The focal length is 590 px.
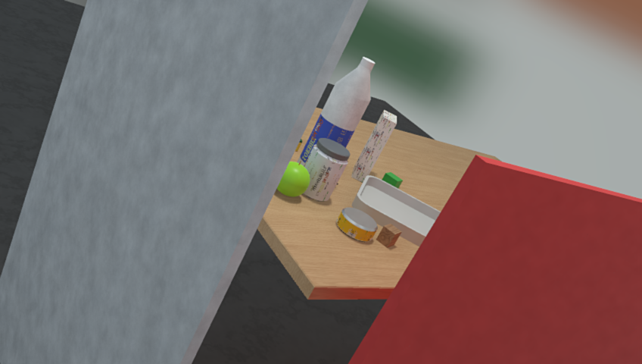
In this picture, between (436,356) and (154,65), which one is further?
(154,65)

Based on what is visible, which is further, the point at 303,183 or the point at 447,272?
the point at 303,183

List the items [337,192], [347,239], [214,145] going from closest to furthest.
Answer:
[214,145] < [347,239] < [337,192]

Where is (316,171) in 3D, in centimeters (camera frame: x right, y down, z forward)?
(-1.1, -2.4, 127.5)

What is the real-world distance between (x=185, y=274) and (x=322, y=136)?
526 millimetres

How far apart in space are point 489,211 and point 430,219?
28.48 inches

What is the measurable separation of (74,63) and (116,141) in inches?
16.25

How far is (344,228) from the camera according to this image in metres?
1.22

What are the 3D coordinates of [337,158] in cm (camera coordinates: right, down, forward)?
(3.5, -5.1, 126.4)

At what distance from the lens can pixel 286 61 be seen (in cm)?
78.9

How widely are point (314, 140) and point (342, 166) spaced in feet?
0.36

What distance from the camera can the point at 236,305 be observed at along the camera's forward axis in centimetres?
239.7

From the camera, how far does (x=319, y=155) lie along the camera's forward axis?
126.8 cm

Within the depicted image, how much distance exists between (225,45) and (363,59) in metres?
0.46

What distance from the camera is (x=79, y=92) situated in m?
1.43

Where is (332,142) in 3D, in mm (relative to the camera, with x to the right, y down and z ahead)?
(26, -89, 1315)

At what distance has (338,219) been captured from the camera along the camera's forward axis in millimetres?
1236

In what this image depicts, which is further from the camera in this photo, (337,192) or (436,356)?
(337,192)

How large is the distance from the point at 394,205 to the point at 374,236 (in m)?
0.25

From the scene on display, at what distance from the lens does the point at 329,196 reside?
1318 millimetres

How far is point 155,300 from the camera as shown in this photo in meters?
0.99

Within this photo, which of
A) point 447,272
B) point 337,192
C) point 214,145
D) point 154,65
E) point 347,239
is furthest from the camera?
point 337,192

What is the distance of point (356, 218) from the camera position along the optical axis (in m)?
1.23
